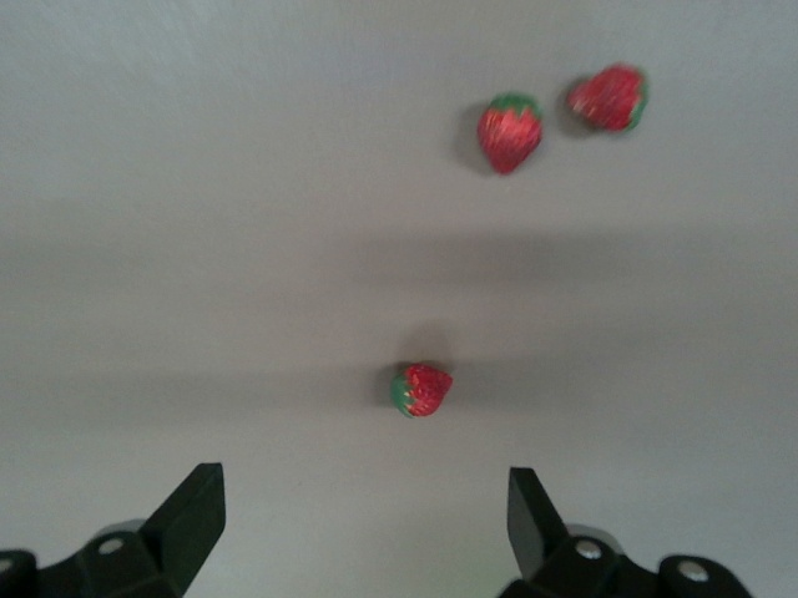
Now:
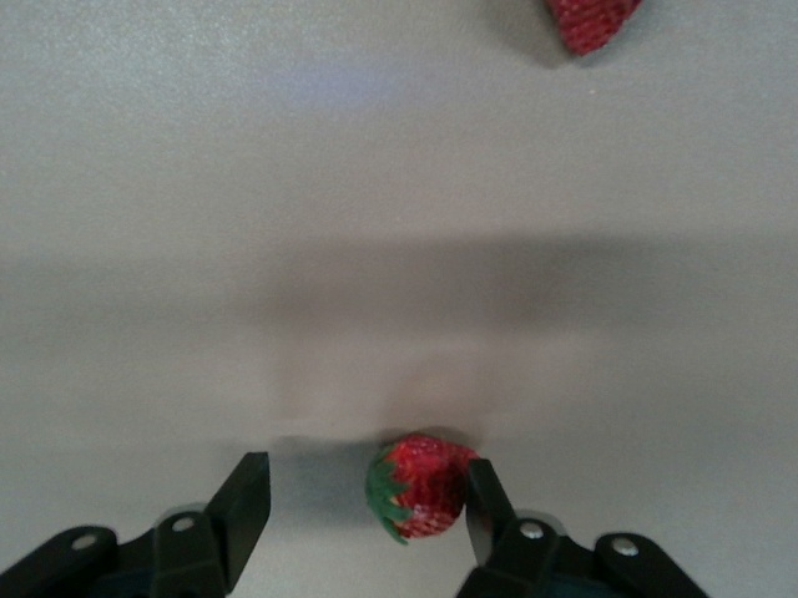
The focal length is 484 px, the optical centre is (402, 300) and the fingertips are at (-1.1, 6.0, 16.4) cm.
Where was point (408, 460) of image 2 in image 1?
[414, 374]
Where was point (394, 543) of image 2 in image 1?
[405, 418]
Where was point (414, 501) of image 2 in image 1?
[417, 394]
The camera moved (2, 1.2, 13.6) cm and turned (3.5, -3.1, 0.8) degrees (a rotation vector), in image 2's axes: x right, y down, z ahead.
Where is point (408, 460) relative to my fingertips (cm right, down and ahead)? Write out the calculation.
In image 1: (414, 374)
Lens distortion: small
Without the rotation = (414, 374) rotated by (-3.5, 3.1, -0.8) degrees = (442, 404)
Shift in y = 404 - 460 = -56 px
Pixels from centre = 404 - 300 = 104 px
Depth = (focal length * move down - pixels from centre * move ahead) / shift = (484 * 1.2 - 104 * 13.6) / (-56) = (580.8 - 1414.4) / (-56) = -833.6 / (-56) = 14.9 cm
Right of the camera = (x - centre x) * depth / focal length = (408 - 402) * 14.9 / 484 = 0.2 cm
Down from the camera = (y - centre y) * depth / focal length = (460 - 300) * 14.9 / 484 = 4.9 cm
From the fingertips = (right, down, depth) - fingertips = (0.2, 4.9, 14.9) - (-1.1, 6.0, 16.4) = (1.3, -1.1, -1.5) cm
If I closed now, would that point be between the fingertips? maybe
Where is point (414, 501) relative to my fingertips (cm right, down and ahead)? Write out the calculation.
In image 1: (417, 394)
Lens distortion: small
Without the rotation = (417, 394) rotated by (-3.5, 3.1, -0.8) degrees = (445, 425)
Shift in y = 425 - 501 = -76 px
Pixels from centre = 425 - 300 = 125 px
Depth = (focal length * move down - pixels from centre * move ahead) / shift = (484 * 1.2 - 125 * 13.6) / (-76) = (580.8 - 1700) / (-76) = -1119.2 / (-76) = 14.7 cm
Right of the camera = (x - centre x) * depth / focal length = (414 - 402) * 14.7 / 484 = 0.4 cm
Down from the camera = (y - centre y) * depth / focal length = (501 - 300) * 14.7 / 484 = 6.1 cm
From the fingertips = (right, down, depth) - fingertips = (0.4, 6.1, 14.7) - (-1.1, 6.0, 16.4) = (1.5, 0.1, -1.7) cm
If I closed now, would that point be between the fingertips? yes
